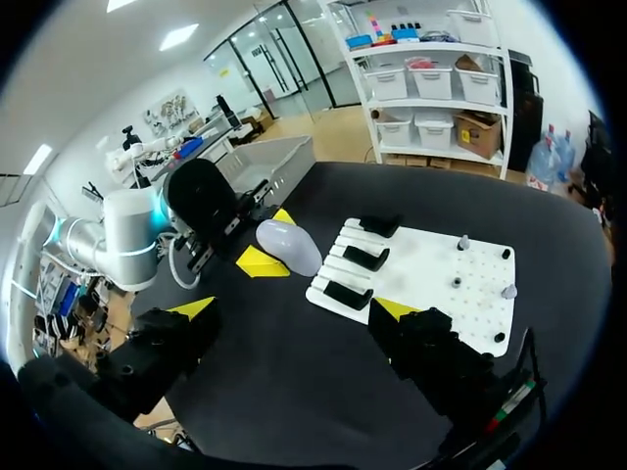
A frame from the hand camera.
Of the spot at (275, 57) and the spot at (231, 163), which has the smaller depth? the spot at (231, 163)
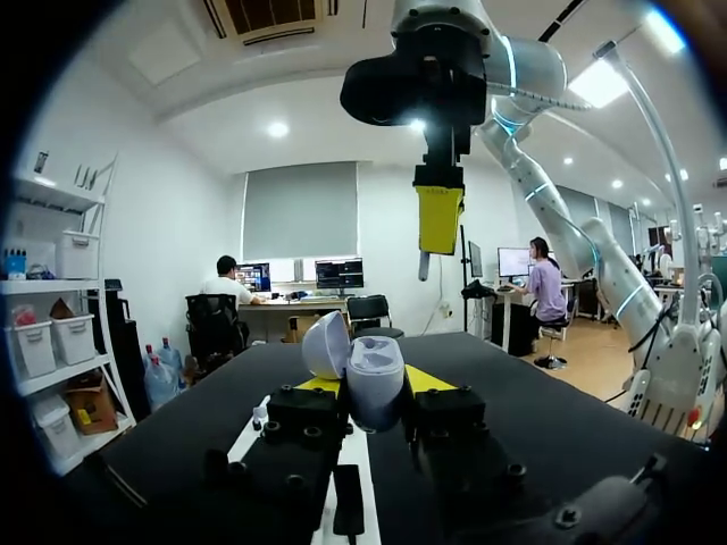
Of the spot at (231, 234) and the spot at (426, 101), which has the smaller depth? the spot at (426, 101)
